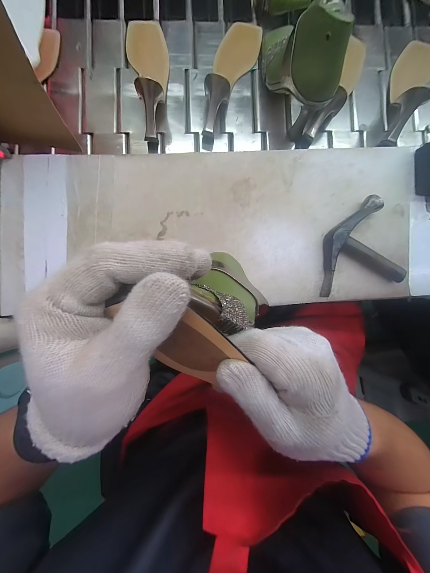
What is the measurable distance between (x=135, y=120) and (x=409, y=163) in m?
0.486

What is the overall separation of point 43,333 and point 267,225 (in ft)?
1.033

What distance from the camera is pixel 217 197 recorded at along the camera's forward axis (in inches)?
13.25

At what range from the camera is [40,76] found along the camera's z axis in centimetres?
37.9

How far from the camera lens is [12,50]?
0.214 m

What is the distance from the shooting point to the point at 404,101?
0.369 metres

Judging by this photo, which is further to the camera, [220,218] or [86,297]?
[220,218]

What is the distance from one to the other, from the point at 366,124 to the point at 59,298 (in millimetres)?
604

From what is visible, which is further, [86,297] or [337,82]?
[337,82]

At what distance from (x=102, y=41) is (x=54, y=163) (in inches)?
11.16

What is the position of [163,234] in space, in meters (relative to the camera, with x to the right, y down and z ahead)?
(-0.080, -0.082, 0.329)

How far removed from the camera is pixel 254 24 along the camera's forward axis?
1.338ft

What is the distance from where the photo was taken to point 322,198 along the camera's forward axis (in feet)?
1.132

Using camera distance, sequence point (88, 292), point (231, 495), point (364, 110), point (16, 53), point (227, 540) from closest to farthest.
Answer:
1. point (88, 292)
2. point (227, 540)
3. point (231, 495)
4. point (16, 53)
5. point (364, 110)

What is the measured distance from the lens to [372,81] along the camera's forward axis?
0.430 metres

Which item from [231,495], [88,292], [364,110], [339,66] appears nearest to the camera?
[88,292]

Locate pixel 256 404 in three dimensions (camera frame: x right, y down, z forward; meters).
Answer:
(0.027, 0.079, 0.141)

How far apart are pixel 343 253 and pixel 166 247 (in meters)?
0.310

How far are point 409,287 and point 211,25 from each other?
1.985ft

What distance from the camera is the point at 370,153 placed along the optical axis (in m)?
0.352

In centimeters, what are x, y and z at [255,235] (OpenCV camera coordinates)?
(6.5, -8.2, 34.0)

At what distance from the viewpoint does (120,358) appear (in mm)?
101
